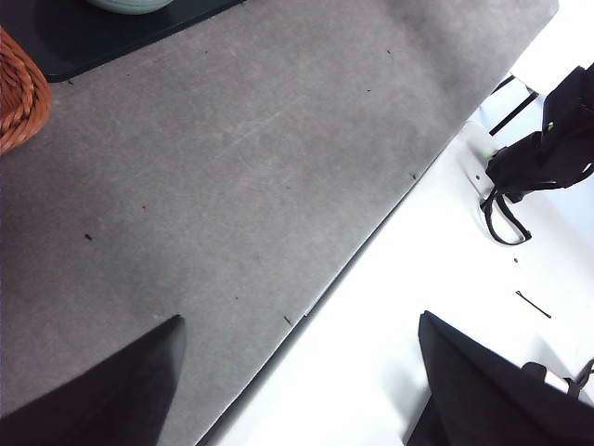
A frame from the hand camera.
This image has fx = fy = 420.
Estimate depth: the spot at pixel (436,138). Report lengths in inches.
19.4 inches

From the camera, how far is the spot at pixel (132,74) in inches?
13.5 inches

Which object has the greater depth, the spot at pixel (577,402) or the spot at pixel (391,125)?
the spot at pixel (391,125)

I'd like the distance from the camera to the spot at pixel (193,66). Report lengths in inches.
14.6 inches

